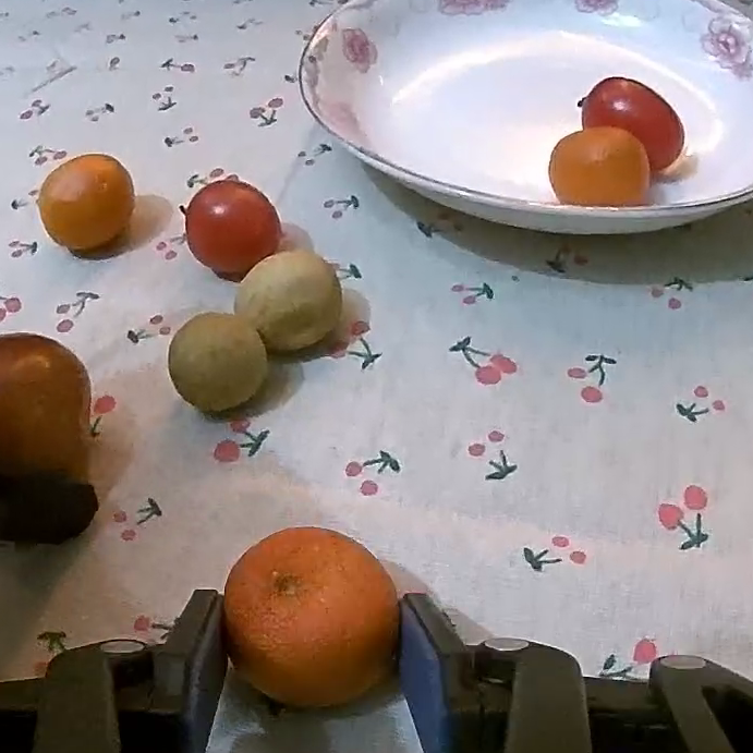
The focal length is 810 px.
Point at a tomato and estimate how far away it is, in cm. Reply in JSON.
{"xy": [230, 220], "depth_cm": 23.5}
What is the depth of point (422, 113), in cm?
28.1
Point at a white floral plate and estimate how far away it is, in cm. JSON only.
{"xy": [453, 73], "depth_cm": 29.5}
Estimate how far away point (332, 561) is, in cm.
13.7
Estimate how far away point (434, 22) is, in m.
0.30
